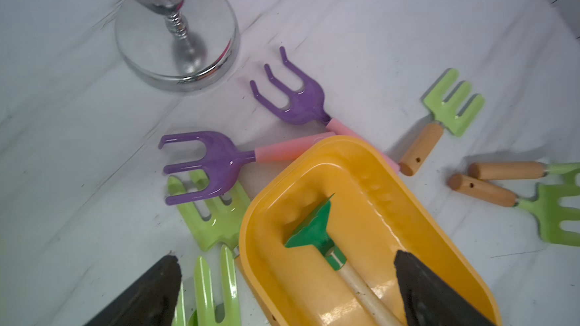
the dark green rake @ column 310, row 232 forward offset from fingertips along the gripper's pointing direction:
113 mm
hand lateral shift for the dark green rake @ column 310, row 232:
right 33 mm
lateral correction for the storage box @ column 383, row 199:
right 115 mm
gripper approach distance the storage box @ column 383, row 199:
132 mm
